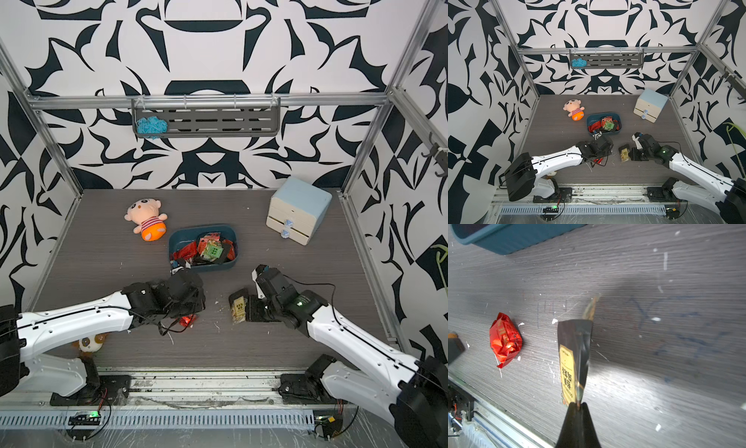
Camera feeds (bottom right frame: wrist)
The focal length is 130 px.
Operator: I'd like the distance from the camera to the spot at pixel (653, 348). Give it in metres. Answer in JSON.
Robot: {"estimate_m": 0.150}
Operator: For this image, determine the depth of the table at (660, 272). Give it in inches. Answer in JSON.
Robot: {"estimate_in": 5.6}
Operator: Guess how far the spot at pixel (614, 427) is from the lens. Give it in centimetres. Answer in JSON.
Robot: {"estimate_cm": 17.3}
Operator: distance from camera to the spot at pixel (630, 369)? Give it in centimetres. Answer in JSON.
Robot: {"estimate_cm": 16.0}
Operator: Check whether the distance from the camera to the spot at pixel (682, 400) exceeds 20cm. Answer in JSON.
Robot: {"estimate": false}
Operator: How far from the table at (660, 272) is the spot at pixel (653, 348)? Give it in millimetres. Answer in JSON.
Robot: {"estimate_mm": 76}
